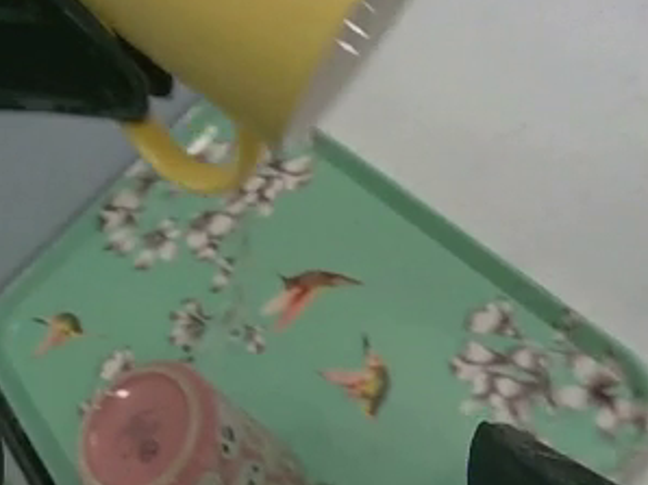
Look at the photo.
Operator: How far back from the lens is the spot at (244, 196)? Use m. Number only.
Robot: 0.66
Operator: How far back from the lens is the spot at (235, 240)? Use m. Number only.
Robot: 0.63
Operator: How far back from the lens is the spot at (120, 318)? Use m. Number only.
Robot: 0.64
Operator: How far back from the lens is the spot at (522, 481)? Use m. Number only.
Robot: 0.12
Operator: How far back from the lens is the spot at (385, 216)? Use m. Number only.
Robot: 0.59
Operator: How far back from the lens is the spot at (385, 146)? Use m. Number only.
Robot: 0.63
